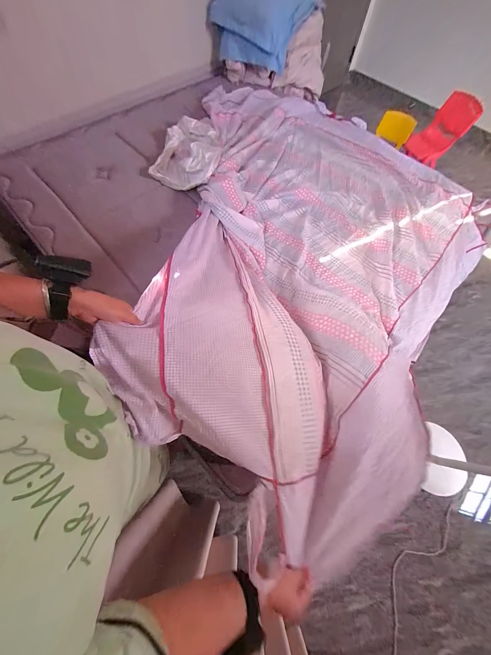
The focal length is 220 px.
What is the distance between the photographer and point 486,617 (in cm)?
73.9

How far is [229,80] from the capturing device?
4.154ft

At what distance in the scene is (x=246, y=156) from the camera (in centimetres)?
104.5

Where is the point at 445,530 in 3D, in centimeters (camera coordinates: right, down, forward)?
(80.3, 81.4, 88.0)

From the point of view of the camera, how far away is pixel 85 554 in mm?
191

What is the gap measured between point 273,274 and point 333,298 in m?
0.25

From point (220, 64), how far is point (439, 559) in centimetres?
246.5

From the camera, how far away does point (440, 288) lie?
793 millimetres

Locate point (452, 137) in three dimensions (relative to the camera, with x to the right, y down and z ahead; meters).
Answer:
(1.224, -1.123, 1.298)

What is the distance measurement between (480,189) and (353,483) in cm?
248.4

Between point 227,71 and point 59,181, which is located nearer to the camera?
point 59,181

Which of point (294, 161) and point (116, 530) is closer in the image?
point (116, 530)

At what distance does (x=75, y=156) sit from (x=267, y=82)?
1.09 m

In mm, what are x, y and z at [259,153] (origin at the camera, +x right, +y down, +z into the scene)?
(69, -836, 1056)

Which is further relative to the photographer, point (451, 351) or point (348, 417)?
point (451, 351)

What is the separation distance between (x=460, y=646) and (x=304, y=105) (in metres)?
2.24

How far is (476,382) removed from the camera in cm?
107.0

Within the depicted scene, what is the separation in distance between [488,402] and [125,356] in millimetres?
1531

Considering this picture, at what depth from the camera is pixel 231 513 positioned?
0.92m

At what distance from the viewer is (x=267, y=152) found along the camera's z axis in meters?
1.06

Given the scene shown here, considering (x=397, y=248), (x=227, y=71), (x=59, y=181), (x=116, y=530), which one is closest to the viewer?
(x=116, y=530)

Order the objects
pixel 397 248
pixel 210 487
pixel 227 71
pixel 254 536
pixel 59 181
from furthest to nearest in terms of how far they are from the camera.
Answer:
pixel 227 71, pixel 59 181, pixel 210 487, pixel 397 248, pixel 254 536

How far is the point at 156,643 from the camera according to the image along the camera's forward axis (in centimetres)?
24.3
